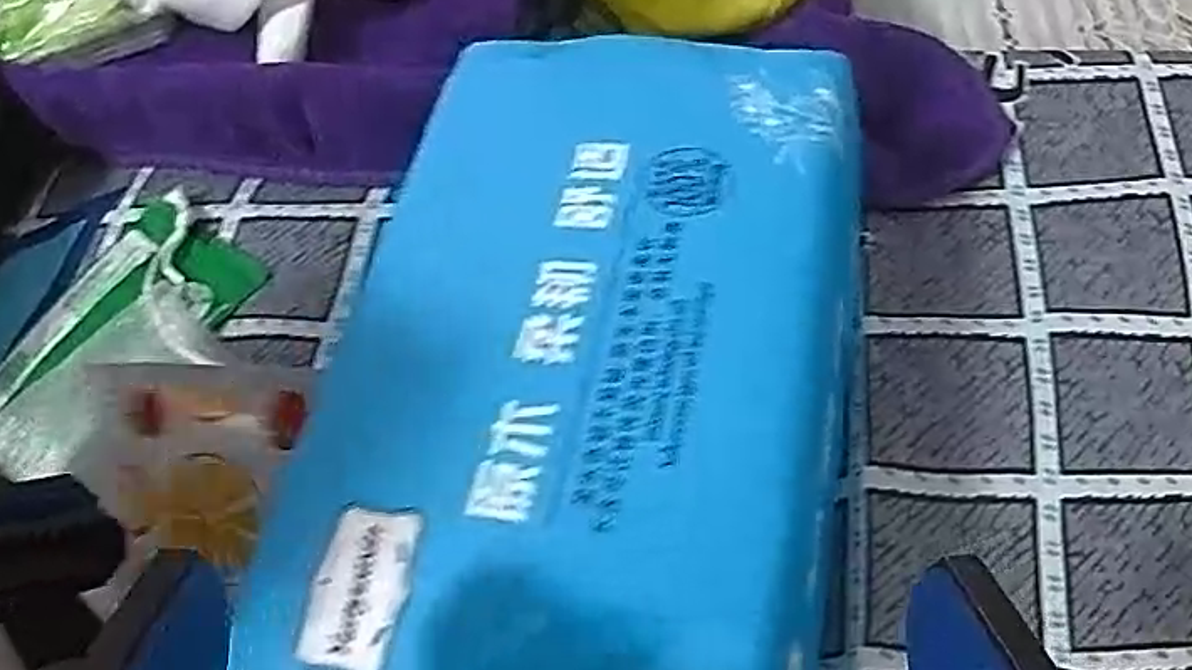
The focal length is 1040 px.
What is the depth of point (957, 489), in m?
0.200
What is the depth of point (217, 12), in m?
0.316
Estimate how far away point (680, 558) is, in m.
0.143
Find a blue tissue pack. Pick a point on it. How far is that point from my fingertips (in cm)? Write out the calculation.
Where the fingertips would meet: pixel (577, 576), depth ~ 12.9 cm
Blue tissue pack: pixel (543, 576), depth ~ 14.5 cm
Ahead = object depth - fingertip depth = 14.5 - 12.9 = 1.6 cm
Right of the fingertips ~ -0.5 cm
Down from the fingertips ~ 0.4 cm
Distance = sqrt(ahead**2 + right**2 + down**2) = sqrt(1.6**2 + (-0.5)**2 + 0.4**2) = 1.7 cm
